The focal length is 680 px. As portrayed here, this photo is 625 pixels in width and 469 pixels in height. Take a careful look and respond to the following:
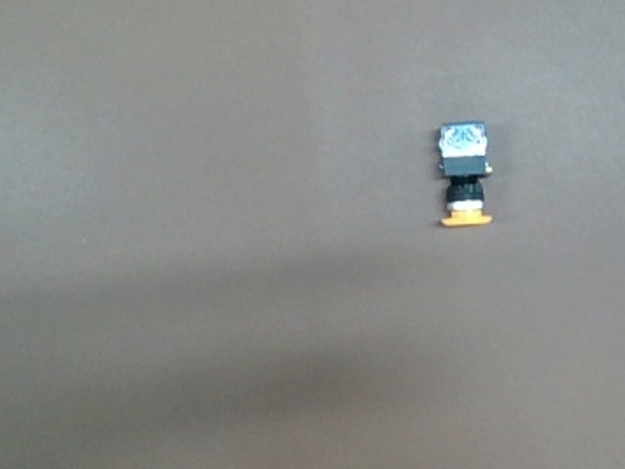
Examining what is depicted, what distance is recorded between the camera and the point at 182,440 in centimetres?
58.9

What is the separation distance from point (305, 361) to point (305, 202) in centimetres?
13.2

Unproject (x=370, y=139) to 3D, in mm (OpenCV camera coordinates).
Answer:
(47, -75, 541)

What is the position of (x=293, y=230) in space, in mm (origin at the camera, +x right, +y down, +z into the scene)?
(-14, -3, 558)

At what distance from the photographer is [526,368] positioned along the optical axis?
1.746 ft

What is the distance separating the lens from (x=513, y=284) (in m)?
0.53

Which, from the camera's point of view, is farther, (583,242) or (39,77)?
(39,77)

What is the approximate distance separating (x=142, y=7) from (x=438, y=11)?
23.1 centimetres

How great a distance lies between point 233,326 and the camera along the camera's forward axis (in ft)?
1.88

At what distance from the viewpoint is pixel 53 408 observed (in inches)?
23.90

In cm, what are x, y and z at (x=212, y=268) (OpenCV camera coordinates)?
(-8.0, 2.9, 57.2)

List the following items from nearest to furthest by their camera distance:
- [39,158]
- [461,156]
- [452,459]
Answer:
[461,156], [452,459], [39,158]

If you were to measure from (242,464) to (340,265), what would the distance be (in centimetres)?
19.3

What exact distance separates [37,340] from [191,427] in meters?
0.15

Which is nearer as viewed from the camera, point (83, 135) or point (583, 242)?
point (583, 242)

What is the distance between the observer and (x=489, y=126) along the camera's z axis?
523 millimetres

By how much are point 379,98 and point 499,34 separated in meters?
0.10

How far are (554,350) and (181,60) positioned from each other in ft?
1.24

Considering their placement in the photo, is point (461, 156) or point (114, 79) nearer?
point (461, 156)

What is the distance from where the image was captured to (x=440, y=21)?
0.52 metres

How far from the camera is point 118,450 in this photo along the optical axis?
60.0cm

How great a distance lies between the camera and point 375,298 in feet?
1.80

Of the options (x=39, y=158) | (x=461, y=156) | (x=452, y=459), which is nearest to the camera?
(x=461, y=156)
